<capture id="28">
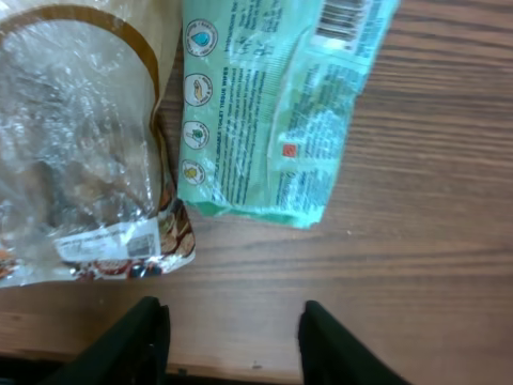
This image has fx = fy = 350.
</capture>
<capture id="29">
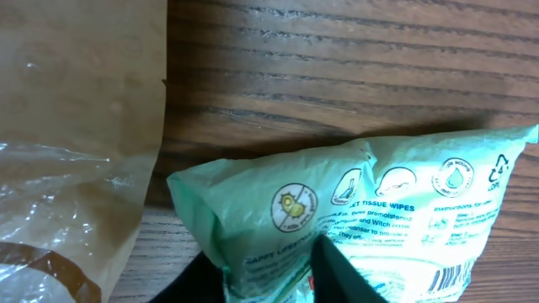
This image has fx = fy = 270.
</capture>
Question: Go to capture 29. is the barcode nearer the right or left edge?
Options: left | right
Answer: right

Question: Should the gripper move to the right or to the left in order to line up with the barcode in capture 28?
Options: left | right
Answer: left

